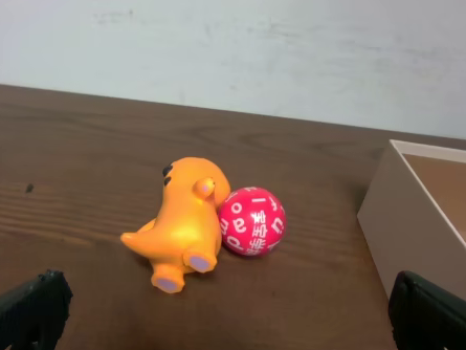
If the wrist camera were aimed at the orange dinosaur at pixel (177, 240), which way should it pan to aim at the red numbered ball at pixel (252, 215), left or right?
Right.
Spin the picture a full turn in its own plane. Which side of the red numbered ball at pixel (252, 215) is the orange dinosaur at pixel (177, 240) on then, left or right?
Left.
